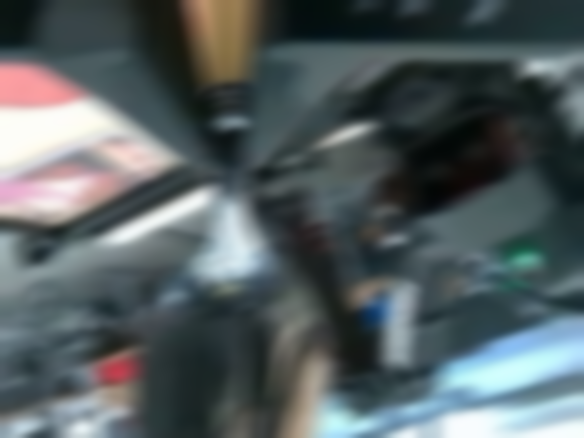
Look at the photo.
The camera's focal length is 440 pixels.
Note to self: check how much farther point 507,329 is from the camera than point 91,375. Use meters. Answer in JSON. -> {"estimate_m": 0.51}
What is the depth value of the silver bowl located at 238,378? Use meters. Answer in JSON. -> {"estimate_m": 0.11}
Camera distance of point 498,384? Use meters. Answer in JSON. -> {"estimate_m": 4.04}
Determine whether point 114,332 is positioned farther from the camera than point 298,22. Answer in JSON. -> {"estimate": true}
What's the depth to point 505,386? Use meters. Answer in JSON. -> {"estimate_m": 4.02}
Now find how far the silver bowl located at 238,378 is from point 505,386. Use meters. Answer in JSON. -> {"estimate_m": 4.61}
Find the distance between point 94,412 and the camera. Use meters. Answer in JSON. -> {"estimate_m": 3.12}
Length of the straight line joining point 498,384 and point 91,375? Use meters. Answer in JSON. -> {"estimate_m": 3.51}
